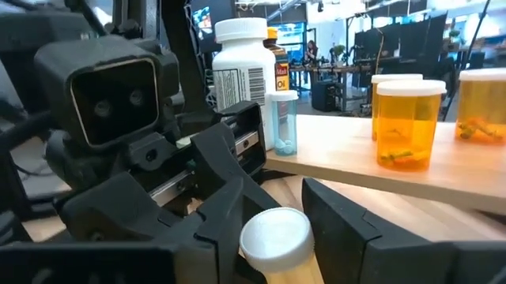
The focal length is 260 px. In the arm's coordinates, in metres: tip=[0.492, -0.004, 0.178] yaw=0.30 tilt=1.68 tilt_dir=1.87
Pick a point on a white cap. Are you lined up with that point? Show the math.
White cap: pixel (277, 241)
Where the gripper would land, going straight down: (281, 261)
Offset right in the image: about -0.003 m
Offset up in the image: about -0.025 m (measured in the arm's xy plane; from this camera angle, the point appears above the landing spot)
Image right, in the arm's axes = (cos(yaw), sin(yaw)) = (cos(0.30), sin(0.30)) = (0.955, 0.296)
Image up, in the arm's axes = (-sin(yaw), cos(yaw)) = (-0.296, 0.955)
Move = offset right * image right + offset up * image up = -0.003 * (0.955, 0.296) + (-0.025) * (-0.296, 0.955) = (0.005, -0.025) m
Goal = tip + move = (0.492, -0.004) + (0.005, -0.025) = (0.497, -0.029) m
Length of the move = sqrt(0.005^2 + (-0.025)^2) = 0.025 m
Lined up (within 0.02 m)? 0.025 >= 0.02, so no
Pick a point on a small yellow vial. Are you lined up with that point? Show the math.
Small yellow vial: pixel (408, 97)
Where the gripper would land, going straight down: (281, 261)
Offset right in the image: about 0.105 m
Offset up in the image: about 0.085 m
Image right, in the arm's axes = (cos(yaw), sin(yaw)) = (cos(0.30), sin(0.30)) = (0.955, 0.296)
Image up, in the arm's axes = (-sin(yaw), cos(yaw)) = (-0.296, 0.955)
Move = offset right * image right + offset up * image up = 0.105 * (0.955, 0.296) + 0.085 * (-0.296, 0.955) = (0.075, 0.112) m
Goal = tip + move = (0.492, -0.004) + (0.075, 0.112) = (0.567, 0.108) m
Length of the move = sqrt(0.075^2 + 0.112^2) = 0.135 m
Lined up (within 0.02 m)? 0.135 >= 0.02, so no
